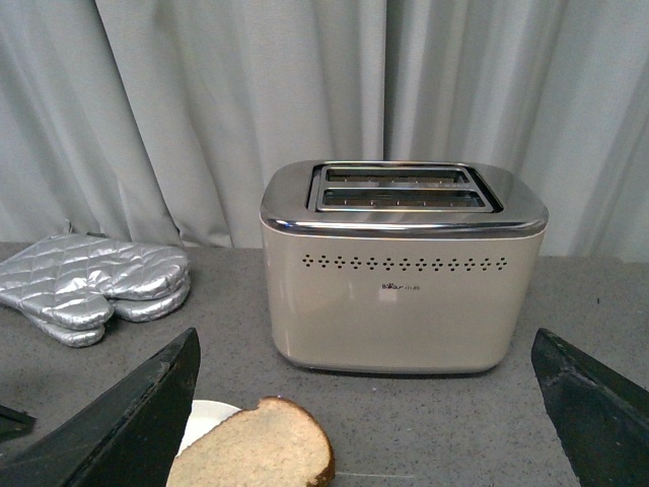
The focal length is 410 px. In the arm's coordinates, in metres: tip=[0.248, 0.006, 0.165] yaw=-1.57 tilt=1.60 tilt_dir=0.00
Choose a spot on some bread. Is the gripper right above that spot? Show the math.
Bread: pixel (274, 445)
Spot straight below the gripper: below the picture
Gap right in the picture ≈ -0.056 m
Gap up in the picture ≈ 0.130 m
Picture right, in the arm's axes = (cos(yaw), sin(yaw)) = (cos(-1.57), sin(-1.57)) = (0.001, -1.000)
Picture up, in the arm's axes = (-sin(yaw), cos(yaw)) = (1.000, 0.001)
Move = gap right × picture right + gap up × picture up = -0.056 × (0.001, -1.000) + 0.130 × (1.000, 0.001) = (0.130, 0.056) m
Target = tip + move = (0.248, 0.006) + (0.130, 0.056) = (0.378, 0.062) m
Distance to move = √(0.130² + 0.056²) = 0.142 m
Lined up (within 0.02 m)? 0.142 ≥ 0.02, so no
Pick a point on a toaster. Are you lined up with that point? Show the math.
Toaster: pixel (400, 263)
Spot straight below the gripper: below the picture
Gap right in the picture ≈ 0.050 m
Gap up in the picture ≈ 0.214 m
Picture right, in the arm's axes = (cos(yaw), sin(yaw)) = (cos(-1.57), sin(-1.57)) = (0.001, -1.000)
Picture up, in the arm's axes = (-sin(yaw), cos(yaw)) = (1.000, 0.001)
Move = gap right × picture right + gap up × picture up = 0.050 × (0.001, -1.000) + 0.214 × (1.000, 0.001) = (0.214, -0.050) m
Target = tip + move = (0.248, 0.006) + (0.214, -0.050) = (0.462, -0.044) m
Distance to move = √(0.214² + (-0.050)²) = 0.220 m
Lined up (within 0.02 m)? 0.220 ≥ 0.02, so no
